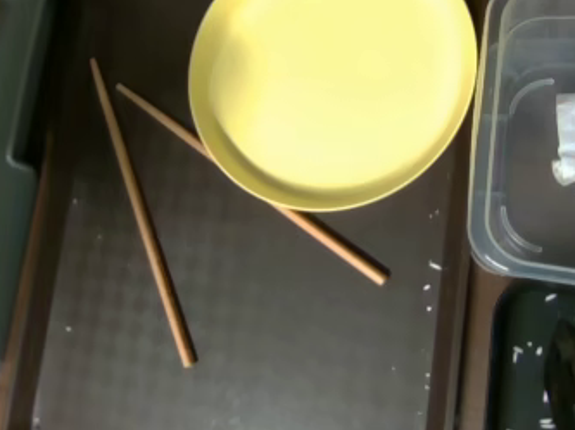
### How far ahead of your fingertips is the wooden chopstick at column 299, row 220, counting only the way the gripper faces (mm)? No need to be exact.
About 240 mm along the axis.

### Compute the x-y correction (end-effector frame, no approach) needed to point the gripper at the black tray at column 308, row 394. Answer in mm. No need to be exact.
I'd say 27 mm to the right and 202 mm down.

### Give me the depth of the black tray at column 308, row 394. Answer in mm. No need to be exact.
Somewhere near 342 mm.

### Please say whether the wooden chopstick at column 299, row 220 lies to the right of the robot's hand.
Yes.

